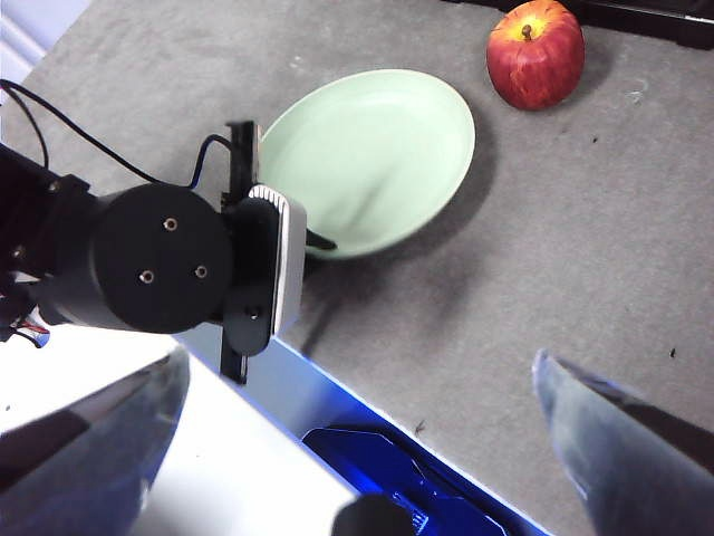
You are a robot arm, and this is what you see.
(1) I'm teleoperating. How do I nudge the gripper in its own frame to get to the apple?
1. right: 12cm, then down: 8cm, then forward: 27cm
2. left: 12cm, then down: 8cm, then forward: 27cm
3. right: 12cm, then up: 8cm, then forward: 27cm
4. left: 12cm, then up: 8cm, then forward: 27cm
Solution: 3. right: 12cm, then up: 8cm, then forward: 27cm
